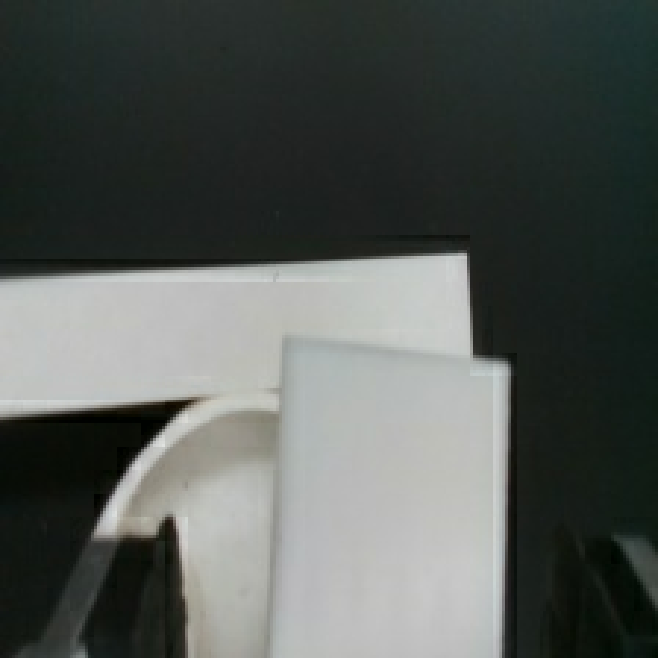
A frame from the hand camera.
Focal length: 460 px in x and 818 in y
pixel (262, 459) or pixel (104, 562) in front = pixel (104, 562)
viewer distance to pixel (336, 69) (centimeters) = 17
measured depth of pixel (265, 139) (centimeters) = 16
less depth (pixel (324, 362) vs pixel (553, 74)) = pixel (324, 362)
